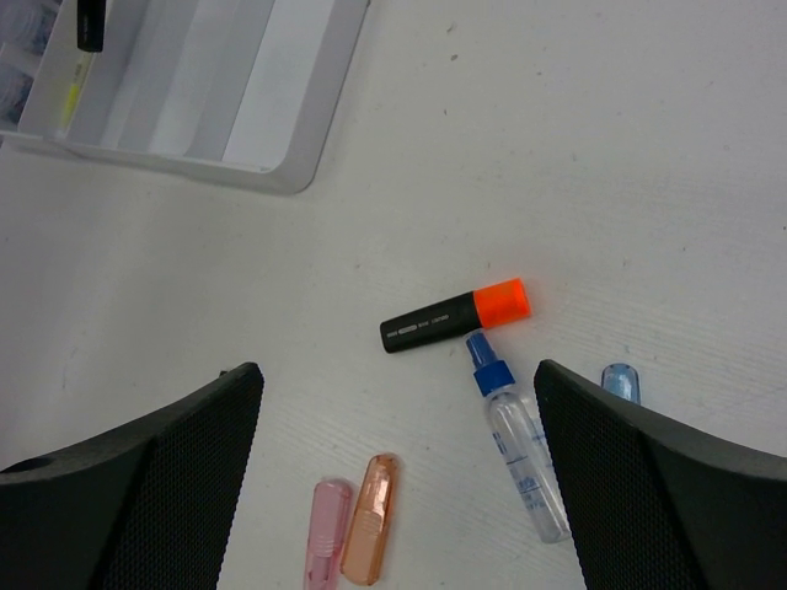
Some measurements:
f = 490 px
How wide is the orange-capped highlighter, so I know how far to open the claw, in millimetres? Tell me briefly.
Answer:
About 27 mm.
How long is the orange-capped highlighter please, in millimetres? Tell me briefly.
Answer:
Roughly 105 mm.
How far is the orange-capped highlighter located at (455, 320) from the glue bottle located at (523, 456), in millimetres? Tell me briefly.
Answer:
The distance is about 96 mm.
